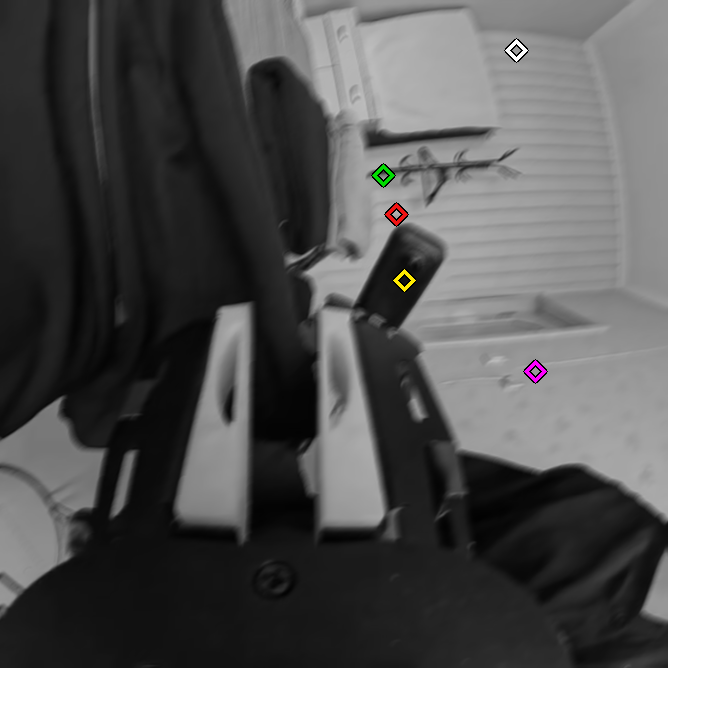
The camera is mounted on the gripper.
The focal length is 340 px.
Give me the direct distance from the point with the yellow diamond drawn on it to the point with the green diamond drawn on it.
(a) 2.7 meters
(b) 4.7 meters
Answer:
a
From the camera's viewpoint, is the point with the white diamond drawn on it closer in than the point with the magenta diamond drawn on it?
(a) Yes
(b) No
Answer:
b
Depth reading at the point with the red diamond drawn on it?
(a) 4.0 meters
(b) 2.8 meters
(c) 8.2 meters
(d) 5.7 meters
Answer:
b
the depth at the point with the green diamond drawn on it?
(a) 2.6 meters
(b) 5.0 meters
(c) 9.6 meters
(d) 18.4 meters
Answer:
a
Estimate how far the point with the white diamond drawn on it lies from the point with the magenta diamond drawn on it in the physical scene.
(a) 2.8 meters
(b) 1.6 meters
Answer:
a
